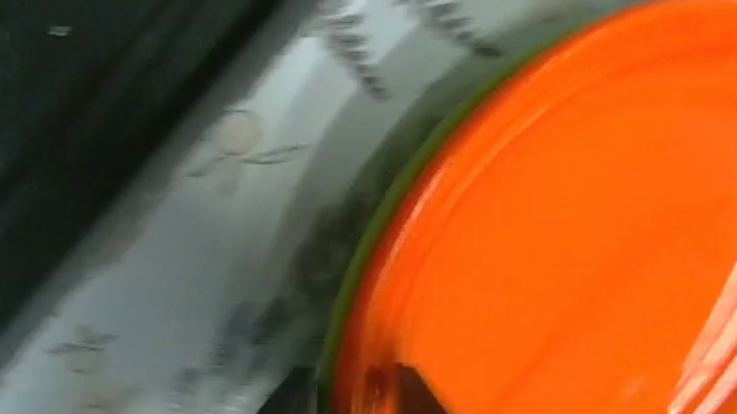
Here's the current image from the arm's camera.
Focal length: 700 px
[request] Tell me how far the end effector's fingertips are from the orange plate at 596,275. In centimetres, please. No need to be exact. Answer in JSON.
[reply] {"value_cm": 7}
